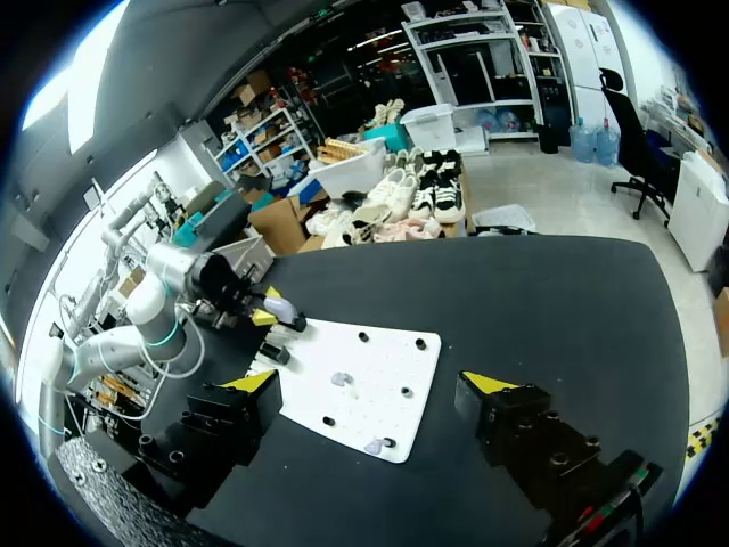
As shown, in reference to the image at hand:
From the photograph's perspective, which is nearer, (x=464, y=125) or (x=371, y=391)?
(x=371, y=391)

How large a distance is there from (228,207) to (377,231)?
1.065 m

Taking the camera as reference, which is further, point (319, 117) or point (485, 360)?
point (319, 117)

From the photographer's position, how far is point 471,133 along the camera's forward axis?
125.7 cm

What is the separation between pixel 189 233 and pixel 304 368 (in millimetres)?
2079

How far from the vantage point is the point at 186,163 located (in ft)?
10.624

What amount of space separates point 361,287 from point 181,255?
351mm

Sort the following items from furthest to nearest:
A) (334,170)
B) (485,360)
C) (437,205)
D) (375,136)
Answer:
1. (375,136)
2. (334,170)
3. (437,205)
4. (485,360)

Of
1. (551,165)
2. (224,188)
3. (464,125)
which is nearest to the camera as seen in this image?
(551,165)

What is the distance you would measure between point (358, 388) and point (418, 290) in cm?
16.4

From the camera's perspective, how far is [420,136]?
1141 mm

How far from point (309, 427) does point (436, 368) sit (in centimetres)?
17.6

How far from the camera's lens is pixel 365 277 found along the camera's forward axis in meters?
0.415

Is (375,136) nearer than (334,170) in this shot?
No

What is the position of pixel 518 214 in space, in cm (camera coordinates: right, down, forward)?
(100.8, -48.3, 135.0)

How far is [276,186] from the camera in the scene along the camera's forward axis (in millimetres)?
3323

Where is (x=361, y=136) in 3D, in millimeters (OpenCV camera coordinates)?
(-54, -1010, 1393)

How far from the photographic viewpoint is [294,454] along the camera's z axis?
9.68 inches

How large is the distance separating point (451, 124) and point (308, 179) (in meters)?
1.612

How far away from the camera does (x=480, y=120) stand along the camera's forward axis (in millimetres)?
2156

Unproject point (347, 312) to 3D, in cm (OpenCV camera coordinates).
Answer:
(-3.4, 4.2, 37.5)

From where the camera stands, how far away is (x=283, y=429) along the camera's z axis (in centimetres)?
27.6

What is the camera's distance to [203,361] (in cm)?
45.5
